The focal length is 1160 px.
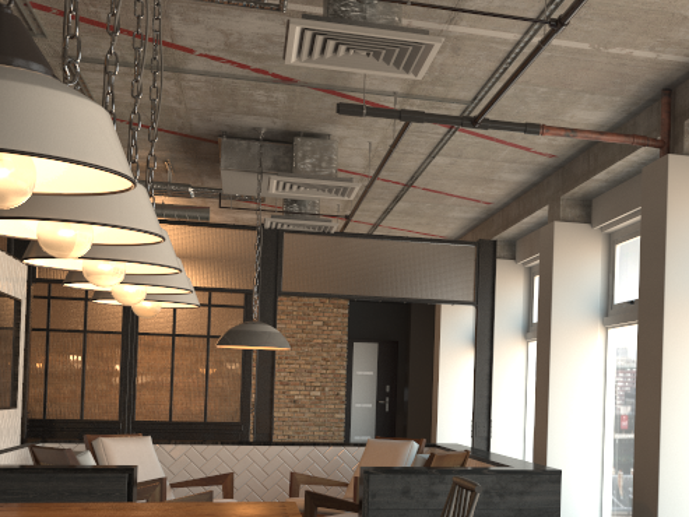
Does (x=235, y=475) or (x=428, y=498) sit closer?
(x=428, y=498)

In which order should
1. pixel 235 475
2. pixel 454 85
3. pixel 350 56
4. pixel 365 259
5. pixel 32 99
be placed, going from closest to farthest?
pixel 32 99, pixel 350 56, pixel 454 85, pixel 235 475, pixel 365 259

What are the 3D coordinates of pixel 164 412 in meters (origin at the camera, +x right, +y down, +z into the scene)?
(-1.65, 1.50, 11.90)

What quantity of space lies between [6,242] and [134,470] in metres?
4.67

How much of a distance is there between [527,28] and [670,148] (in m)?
1.34

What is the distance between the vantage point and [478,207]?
11541 millimetres

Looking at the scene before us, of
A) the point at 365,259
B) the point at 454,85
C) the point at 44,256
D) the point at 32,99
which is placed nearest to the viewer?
the point at 32,99

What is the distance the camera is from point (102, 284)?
313cm

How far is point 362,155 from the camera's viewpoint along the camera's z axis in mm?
9449

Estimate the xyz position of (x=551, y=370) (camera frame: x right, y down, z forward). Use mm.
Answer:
(1603, 874, 9124)

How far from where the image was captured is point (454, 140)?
28.3 ft

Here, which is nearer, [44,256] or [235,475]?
[44,256]

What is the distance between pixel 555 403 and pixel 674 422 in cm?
279

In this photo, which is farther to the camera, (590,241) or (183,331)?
(183,331)

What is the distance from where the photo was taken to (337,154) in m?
8.74

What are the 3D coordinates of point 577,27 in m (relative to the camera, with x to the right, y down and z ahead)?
(1.14, -1.15, 5.81)

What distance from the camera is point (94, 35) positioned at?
6829 millimetres

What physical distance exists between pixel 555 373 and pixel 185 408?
4.21 metres

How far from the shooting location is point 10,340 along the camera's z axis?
8.69 m

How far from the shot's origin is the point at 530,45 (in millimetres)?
6185

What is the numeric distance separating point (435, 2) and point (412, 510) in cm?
286

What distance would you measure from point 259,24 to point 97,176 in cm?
448

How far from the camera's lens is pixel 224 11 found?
6.18 meters
